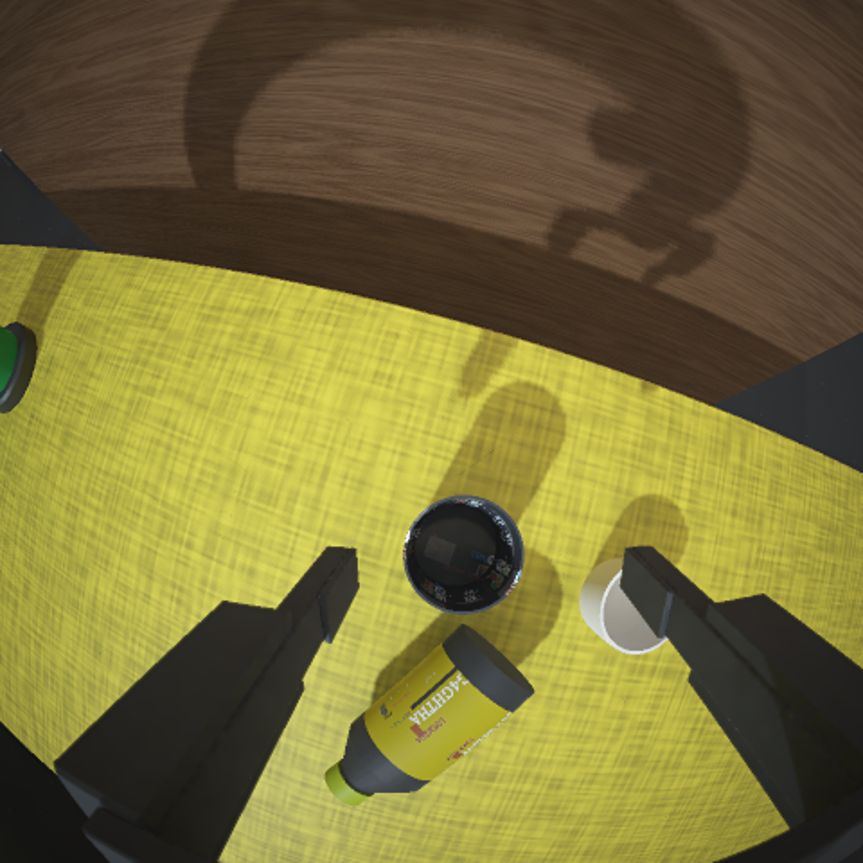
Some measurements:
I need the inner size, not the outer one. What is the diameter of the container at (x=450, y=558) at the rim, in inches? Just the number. 2
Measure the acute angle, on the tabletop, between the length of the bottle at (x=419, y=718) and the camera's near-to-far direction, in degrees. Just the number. 45
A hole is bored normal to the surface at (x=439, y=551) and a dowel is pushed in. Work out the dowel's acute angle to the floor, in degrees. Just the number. 90
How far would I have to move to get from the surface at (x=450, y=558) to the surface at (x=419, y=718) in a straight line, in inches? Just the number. 4
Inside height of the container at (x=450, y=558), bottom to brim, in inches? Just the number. 3
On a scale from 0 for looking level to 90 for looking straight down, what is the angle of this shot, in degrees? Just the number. 78
